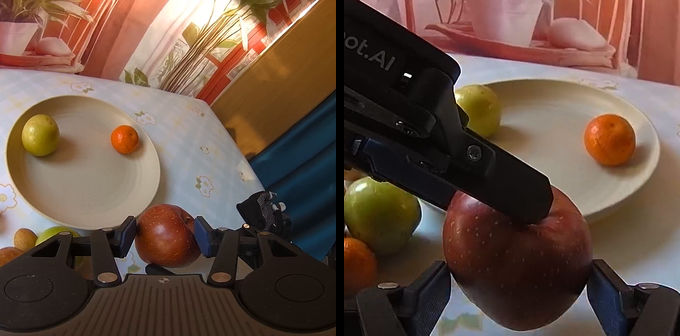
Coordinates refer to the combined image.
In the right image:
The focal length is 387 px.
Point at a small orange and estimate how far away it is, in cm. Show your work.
Location: (610, 140)
Edges: (609, 113), (609, 168)
Apparent size = 168 - 113 = 55 px
Real size: about 3.9 cm
Depth = focal length * real size / apparent size = 387 * 3.9 / 55 = 27.4 cm
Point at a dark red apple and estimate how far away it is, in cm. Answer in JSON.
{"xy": [519, 266], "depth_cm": 11.7}
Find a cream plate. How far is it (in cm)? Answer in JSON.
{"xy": [640, 158], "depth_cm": 27.1}
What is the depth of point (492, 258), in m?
0.118
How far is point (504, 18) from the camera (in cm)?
56.9
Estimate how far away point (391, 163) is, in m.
0.165
